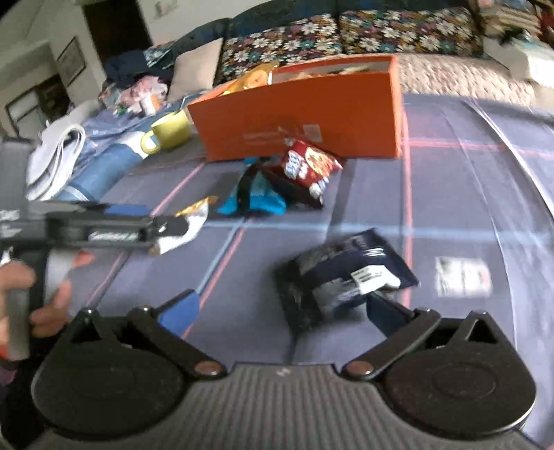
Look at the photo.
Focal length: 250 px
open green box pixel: not in view
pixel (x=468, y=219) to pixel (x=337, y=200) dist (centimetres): 12.3
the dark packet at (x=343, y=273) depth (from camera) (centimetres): 14.9
